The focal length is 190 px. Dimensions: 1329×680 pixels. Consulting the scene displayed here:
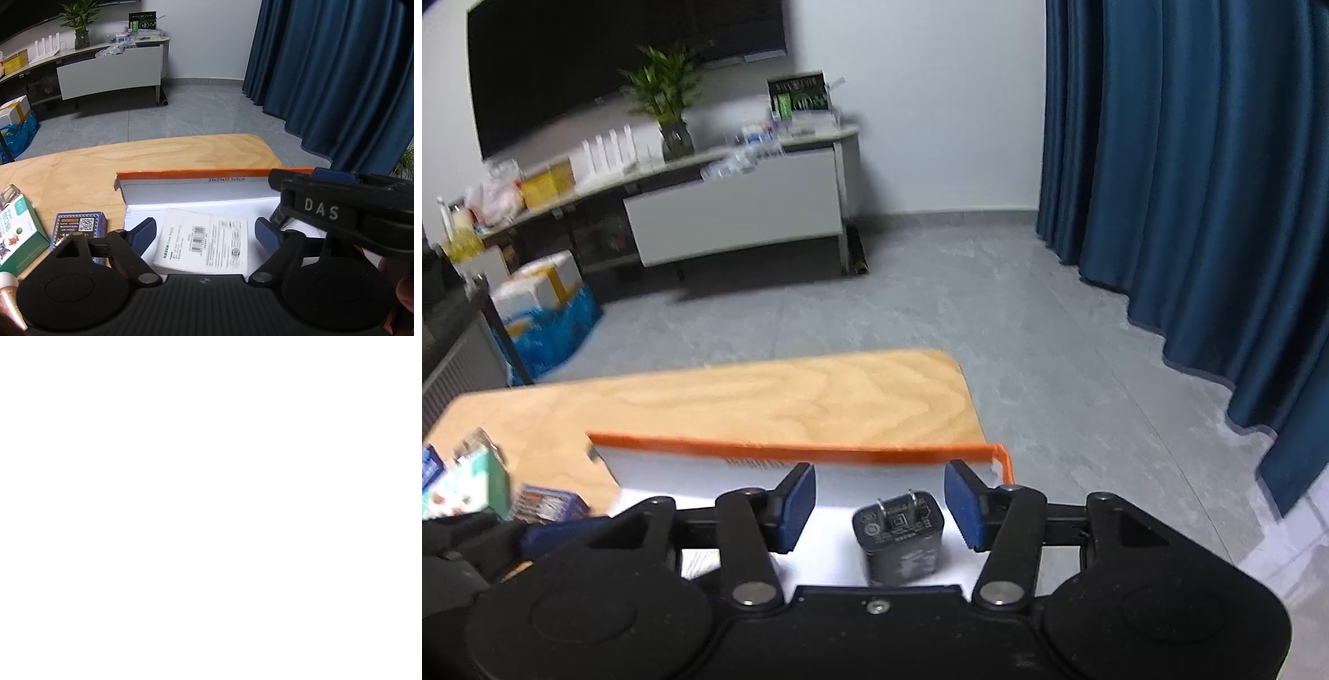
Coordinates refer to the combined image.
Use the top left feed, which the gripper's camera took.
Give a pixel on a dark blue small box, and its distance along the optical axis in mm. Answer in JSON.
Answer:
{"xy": [79, 227], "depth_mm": 155}

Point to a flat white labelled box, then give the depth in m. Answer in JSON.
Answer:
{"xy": [201, 245], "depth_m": 0.153}

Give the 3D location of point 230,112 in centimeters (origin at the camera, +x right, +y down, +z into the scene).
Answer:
(16.3, -43.8, 122.9)

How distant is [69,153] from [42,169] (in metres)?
0.055

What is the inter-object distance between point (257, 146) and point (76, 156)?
0.955 feet

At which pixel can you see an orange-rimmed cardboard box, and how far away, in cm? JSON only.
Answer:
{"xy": [196, 172], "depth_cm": 18.4}

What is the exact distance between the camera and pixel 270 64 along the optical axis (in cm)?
113.1

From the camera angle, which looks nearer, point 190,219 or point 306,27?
point 190,219

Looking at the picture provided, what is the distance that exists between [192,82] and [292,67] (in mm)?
836

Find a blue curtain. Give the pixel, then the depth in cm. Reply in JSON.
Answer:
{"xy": [336, 72], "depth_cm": 67.6}

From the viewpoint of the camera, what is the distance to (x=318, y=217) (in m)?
0.080

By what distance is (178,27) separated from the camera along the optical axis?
3.595ft

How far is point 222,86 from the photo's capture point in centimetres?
157.6

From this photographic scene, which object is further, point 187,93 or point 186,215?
point 187,93

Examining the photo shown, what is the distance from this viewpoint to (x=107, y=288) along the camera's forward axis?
0.164 ft

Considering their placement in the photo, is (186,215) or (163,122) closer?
(186,215)

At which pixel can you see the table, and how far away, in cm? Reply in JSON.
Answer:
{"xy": [155, 157], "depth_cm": 26.2}

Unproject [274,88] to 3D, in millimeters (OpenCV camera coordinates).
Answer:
(468, -604, 1147)

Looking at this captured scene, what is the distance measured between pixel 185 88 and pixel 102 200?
1465 millimetres

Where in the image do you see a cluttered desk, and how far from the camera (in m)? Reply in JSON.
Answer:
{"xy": [85, 52], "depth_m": 0.755}

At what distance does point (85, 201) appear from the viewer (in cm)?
19.8

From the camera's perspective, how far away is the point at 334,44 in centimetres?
65.5

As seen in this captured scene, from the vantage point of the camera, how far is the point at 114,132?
0.930 meters
